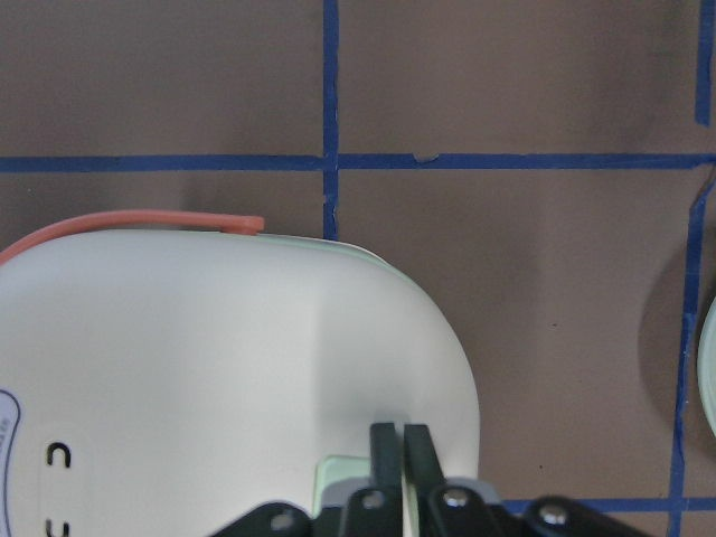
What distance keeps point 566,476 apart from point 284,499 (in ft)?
0.858

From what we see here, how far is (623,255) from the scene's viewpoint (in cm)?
34.7

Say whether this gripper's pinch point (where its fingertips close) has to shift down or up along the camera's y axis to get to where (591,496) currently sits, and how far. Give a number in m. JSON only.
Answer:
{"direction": "down", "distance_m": 0.103}

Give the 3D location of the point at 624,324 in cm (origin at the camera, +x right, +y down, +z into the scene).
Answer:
(17.7, 4.1, 35.1)

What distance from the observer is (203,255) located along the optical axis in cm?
18.8

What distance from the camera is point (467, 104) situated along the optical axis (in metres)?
0.336

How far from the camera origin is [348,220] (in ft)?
1.125

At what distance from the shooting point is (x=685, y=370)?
355 millimetres

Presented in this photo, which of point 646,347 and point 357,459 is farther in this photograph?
point 646,347

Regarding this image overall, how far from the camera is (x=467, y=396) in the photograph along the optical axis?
0.187 m

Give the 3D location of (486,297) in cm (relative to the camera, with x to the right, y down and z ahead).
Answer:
(8.2, 2.2, 34.9)

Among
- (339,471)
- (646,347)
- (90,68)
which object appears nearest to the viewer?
(339,471)

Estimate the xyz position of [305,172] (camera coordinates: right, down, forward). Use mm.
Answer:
(-39, -61, 339)

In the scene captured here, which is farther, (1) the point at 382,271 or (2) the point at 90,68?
(2) the point at 90,68

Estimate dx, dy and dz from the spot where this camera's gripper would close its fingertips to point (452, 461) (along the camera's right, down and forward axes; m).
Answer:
(0.020, 0.008, 0.020)

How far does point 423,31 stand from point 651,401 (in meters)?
0.293

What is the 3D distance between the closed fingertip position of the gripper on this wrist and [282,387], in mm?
45

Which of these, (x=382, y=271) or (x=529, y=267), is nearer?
(x=382, y=271)

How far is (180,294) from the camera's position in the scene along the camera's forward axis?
179mm

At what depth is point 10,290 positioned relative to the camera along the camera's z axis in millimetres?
179

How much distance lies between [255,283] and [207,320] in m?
0.021

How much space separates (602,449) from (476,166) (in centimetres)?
21.6

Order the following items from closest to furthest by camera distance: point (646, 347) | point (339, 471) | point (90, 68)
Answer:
point (339, 471), point (90, 68), point (646, 347)

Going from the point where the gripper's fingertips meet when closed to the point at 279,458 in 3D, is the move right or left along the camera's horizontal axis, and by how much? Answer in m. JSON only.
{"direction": "left", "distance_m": 0.040}

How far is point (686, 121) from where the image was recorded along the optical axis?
1.112 ft

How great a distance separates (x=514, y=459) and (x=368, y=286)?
24.3 centimetres

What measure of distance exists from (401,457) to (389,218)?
0.218m
